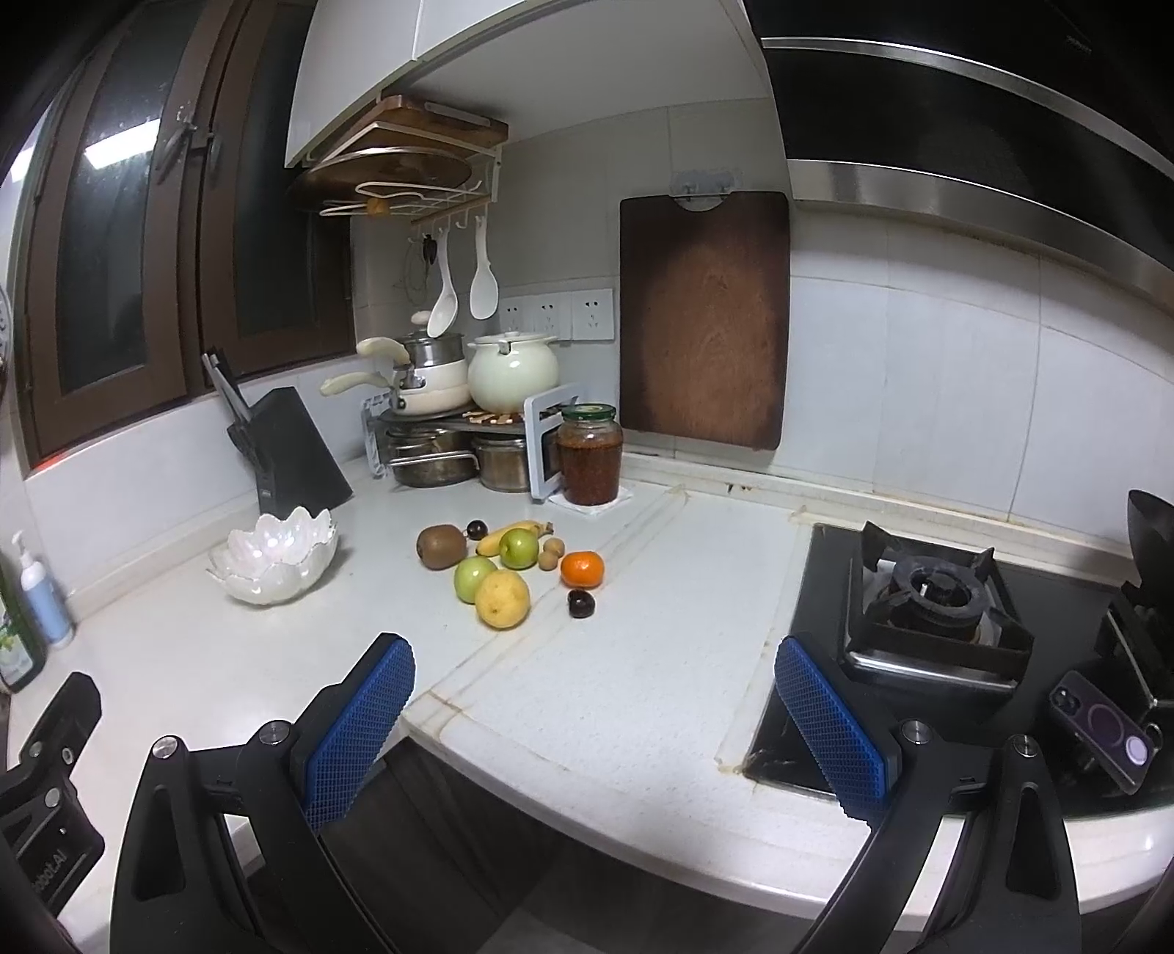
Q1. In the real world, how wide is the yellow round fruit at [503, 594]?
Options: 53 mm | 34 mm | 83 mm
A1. 53 mm

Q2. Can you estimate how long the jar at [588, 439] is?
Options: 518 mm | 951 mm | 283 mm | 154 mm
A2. 154 mm

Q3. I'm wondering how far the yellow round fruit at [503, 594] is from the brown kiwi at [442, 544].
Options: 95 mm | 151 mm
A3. 151 mm

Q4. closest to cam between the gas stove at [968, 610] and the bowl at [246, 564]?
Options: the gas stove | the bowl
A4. the gas stove

